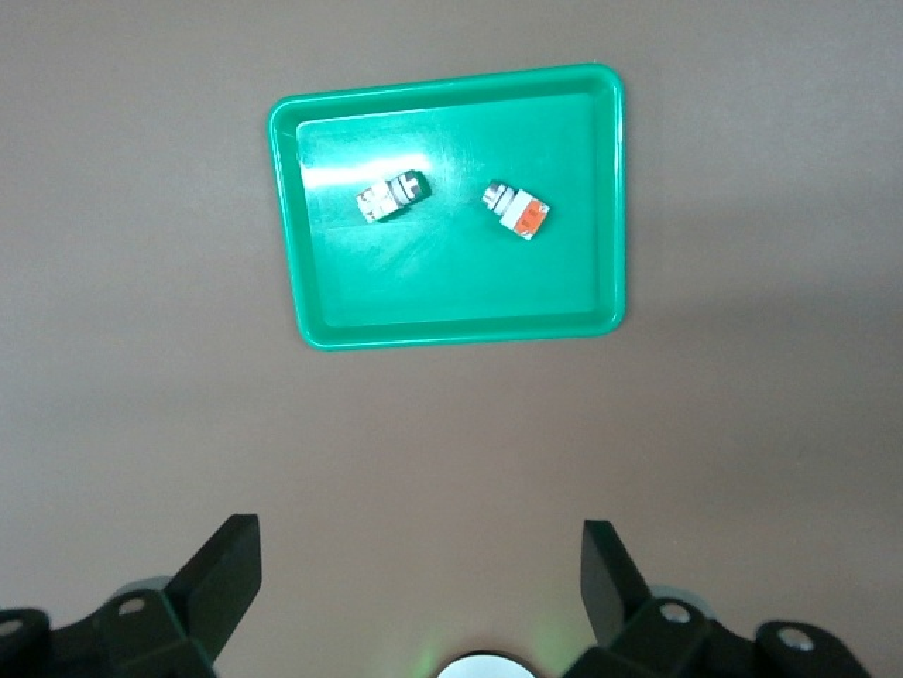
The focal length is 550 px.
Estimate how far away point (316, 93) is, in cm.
51.4
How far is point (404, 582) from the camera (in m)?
0.680
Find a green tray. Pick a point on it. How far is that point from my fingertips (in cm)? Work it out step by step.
Where the fingertips would meet: at (421, 552), depth: about 16.4 cm
Green tray: at (438, 274), depth: about 57.2 cm
Ahead = object depth - fingertip depth = 57.2 - 16.4 = 40.8 cm
Right of the fingertips: about -0.8 cm
Down from the fingertips: about -13.6 cm
Distance = sqrt(ahead^2 + right^2 + down^2) = sqrt(40.8^2 + (-0.8)^2 + (-13.6)^2) = 43.0 cm
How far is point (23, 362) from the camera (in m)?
0.637
